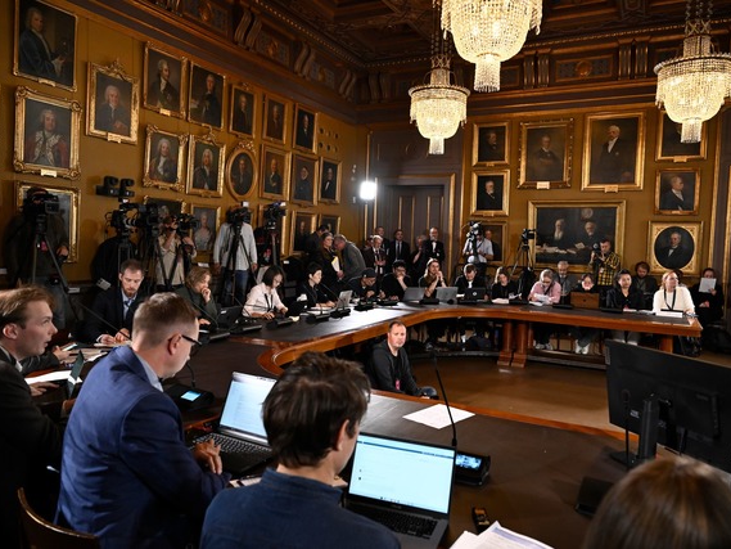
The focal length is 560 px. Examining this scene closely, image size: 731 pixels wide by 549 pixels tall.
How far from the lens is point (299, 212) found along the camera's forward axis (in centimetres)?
1001

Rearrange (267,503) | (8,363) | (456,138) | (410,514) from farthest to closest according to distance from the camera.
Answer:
(456,138), (8,363), (410,514), (267,503)

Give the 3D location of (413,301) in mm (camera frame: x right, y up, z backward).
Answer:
(625, -353, -7346)

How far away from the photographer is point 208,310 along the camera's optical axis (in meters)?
5.29

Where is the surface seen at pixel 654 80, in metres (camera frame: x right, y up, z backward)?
(4.81, 3.23, -9.25)

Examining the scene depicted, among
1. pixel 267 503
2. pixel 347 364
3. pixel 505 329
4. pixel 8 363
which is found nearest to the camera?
pixel 267 503

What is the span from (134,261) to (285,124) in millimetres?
5656

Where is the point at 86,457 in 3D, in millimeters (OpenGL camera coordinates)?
(-815, -533, -1655)

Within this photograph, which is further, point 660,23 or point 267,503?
point 660,23

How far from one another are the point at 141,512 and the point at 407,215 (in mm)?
10311

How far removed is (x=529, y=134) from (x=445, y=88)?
11.8 feet

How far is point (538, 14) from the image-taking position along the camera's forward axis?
4.72 m

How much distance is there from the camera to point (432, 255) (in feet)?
34.8

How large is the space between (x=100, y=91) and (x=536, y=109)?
287 inches

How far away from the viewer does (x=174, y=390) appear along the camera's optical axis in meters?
2.78

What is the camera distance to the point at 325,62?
35.0 feet

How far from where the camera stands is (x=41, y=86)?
5.97 metres

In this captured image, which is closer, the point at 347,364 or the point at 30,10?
the point at 347,364

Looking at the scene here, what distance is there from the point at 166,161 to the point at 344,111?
4785mm

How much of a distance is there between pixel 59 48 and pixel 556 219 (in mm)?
8005

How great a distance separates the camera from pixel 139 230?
23.0 feet

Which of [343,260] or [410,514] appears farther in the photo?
[343,260]

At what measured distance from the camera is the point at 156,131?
23.8 ft
